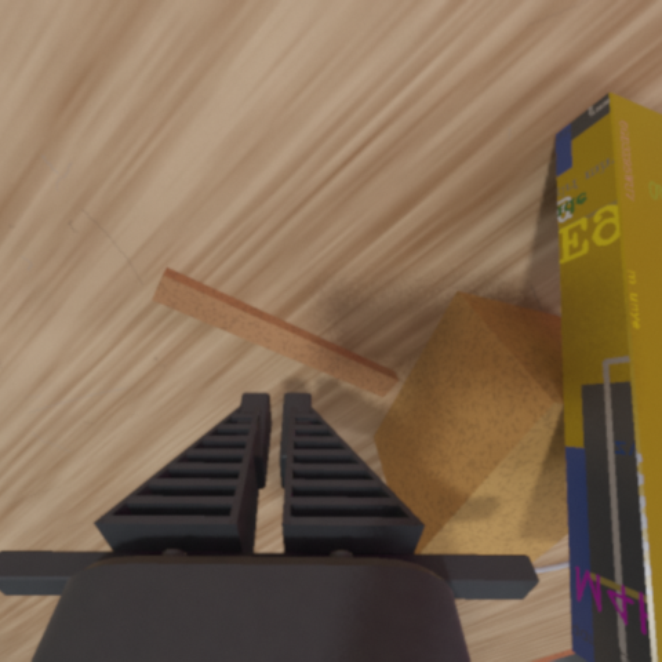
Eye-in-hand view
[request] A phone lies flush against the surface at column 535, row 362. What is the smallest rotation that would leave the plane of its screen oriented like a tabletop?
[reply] 90°.
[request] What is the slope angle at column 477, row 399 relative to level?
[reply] 90°.
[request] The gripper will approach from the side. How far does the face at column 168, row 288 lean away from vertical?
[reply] 90°.
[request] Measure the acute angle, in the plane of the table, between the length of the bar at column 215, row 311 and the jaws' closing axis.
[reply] 31°.
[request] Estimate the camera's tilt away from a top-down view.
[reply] 35°.
